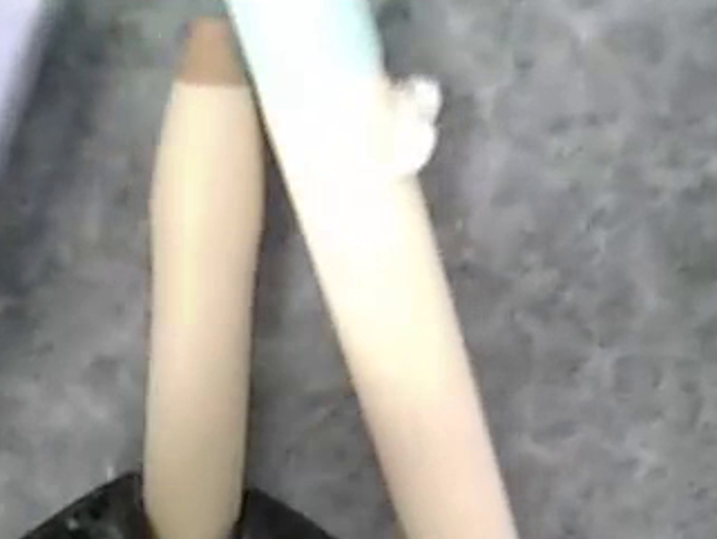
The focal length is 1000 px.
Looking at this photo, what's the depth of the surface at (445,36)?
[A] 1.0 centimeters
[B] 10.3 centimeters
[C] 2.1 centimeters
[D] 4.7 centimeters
B
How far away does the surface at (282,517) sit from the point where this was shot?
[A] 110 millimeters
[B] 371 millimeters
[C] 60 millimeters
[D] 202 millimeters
A
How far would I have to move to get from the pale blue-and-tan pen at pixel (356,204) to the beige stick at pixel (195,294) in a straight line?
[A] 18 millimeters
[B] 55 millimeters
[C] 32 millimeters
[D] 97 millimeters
A
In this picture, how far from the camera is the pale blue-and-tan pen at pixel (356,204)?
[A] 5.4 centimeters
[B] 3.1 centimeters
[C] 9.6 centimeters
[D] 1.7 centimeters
C
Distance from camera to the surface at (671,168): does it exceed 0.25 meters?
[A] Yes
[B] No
B
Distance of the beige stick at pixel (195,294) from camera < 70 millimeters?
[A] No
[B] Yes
A
